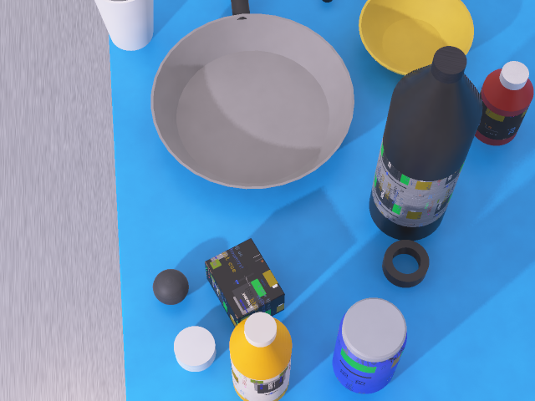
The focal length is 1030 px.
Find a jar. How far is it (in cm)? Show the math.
Position in the image: (369, 345)
Edge pixels: (337, 335), (400, 356)
Size in pixels = sqrt((400 - 337)^2 + (356 - 335)^2) = 66 px
Physical size: about 6.4 cm
Depth = focal length * physical size / size in pixels = 1030 * 6.4 / 66 = 99.9 cm
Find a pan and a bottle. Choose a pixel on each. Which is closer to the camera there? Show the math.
Pan: at (252, 100), depth: about 125.4 cm
Bottle: at (425, 146), depth: about 97.6 cm
Comparison: 97.6 < 125.4
Answer: bottle
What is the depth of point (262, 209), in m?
1.20
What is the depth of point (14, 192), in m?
2.05
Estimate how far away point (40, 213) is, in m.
2.03
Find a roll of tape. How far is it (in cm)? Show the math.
Position in the image: (414, 252)
Edge pixels: (398, 286), (412, 241)
Size in pixels = sqrt((412 - 398)^2 + (286 - 241)^2) = 47 px
Physical size: about 5.4 cm
Depth = focal length * physical size / size in pixels = 1030 * 5.4 / 47 = 118.3 cm
